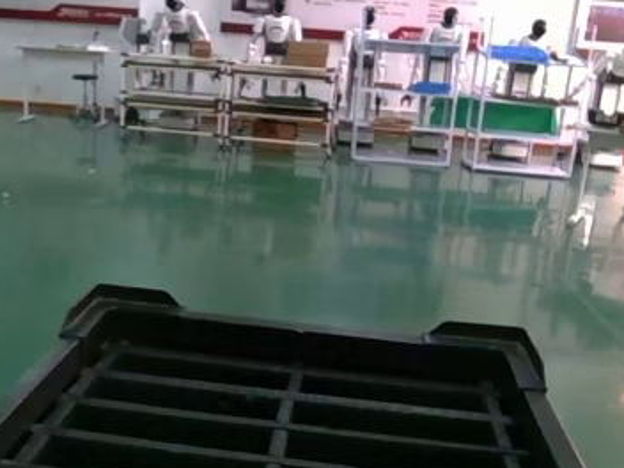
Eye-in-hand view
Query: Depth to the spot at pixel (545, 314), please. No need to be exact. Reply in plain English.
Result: 3.0 metres or so.
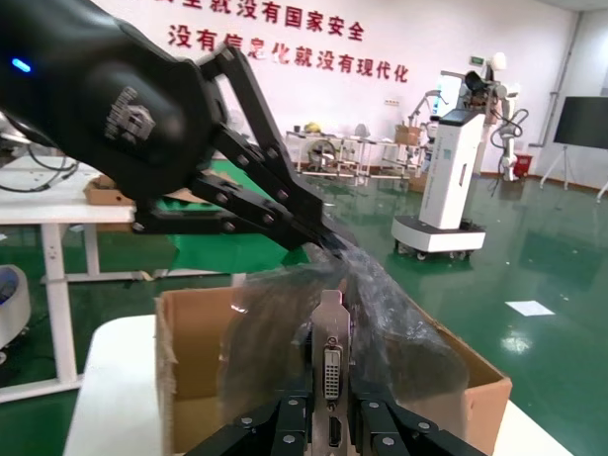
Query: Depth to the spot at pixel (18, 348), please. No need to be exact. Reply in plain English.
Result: 1.7 metres or so.
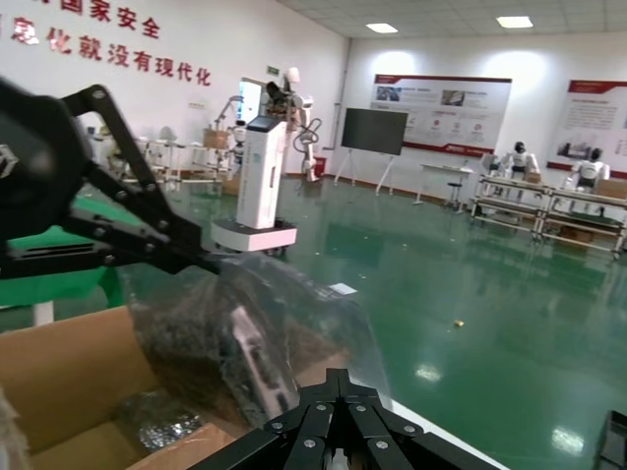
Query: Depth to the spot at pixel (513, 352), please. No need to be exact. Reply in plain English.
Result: 2.4 metres or so.
